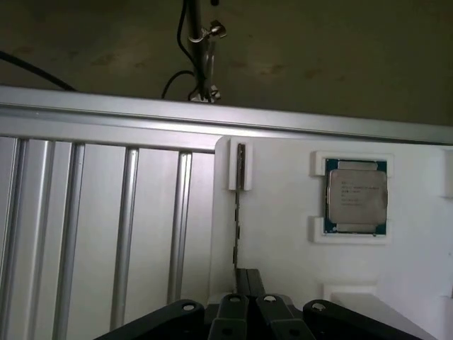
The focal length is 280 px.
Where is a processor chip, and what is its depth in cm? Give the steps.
Position in the image: (356, 187)
Edge pixels: (355, 233), (357, 160)
Span in the image = √((357 - 355)² + (233 - 160)²) = 73 px
True span ≈ 5.1 cm
Distance = focal length · true span / span in the image = 280 · 5.1 / 73 = 19.6 cm
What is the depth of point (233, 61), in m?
1.106
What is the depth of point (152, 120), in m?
0.211
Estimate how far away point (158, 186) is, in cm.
20.7
